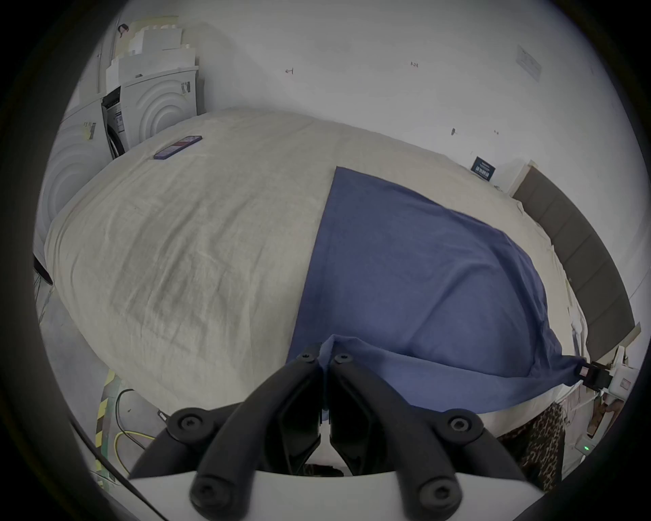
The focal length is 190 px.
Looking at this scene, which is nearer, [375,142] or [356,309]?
[356,309]

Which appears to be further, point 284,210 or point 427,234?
point 427,234

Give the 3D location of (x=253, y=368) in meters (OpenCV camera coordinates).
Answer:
(-0.068, 0.101, 0.154)

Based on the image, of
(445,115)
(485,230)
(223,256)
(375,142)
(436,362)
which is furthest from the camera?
(445,115)

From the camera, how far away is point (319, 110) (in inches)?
34.48

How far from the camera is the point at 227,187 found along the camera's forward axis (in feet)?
0.998

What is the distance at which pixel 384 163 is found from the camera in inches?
19.65

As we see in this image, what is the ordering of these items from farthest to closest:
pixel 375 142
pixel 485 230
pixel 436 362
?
pixel 375 142
pixel 485 230
pixel 436 362

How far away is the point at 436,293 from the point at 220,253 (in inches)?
11.84

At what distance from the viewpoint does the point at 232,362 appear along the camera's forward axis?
15.3 centimetres

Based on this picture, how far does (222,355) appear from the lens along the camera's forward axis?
15.4cm

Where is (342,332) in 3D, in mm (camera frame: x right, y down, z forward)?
(18, 74, 192)

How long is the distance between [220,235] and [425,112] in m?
1.170

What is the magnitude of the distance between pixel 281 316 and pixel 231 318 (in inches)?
2.10

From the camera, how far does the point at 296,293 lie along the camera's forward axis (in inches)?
8.29

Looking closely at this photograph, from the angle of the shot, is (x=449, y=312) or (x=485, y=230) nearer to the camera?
(x=449, y=312)

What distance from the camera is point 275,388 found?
0.064m

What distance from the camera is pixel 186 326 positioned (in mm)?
160

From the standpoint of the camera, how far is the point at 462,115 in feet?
2.271

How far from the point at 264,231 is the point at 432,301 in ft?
0.838

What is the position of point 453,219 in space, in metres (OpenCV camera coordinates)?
(0.304, -0.100, 0.387)

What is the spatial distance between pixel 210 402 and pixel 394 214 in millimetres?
388

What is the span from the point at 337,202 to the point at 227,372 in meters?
0.297
